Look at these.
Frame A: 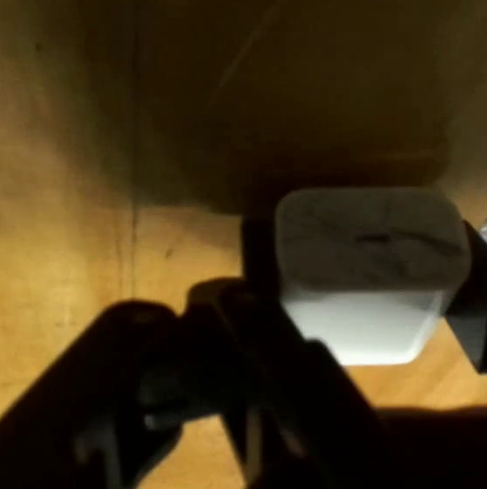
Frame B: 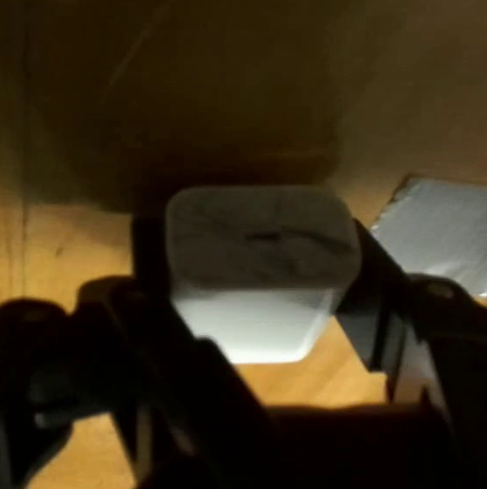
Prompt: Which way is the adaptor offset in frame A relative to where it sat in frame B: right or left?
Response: Right.

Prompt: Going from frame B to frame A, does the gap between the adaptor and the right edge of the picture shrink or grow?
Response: Shrink.

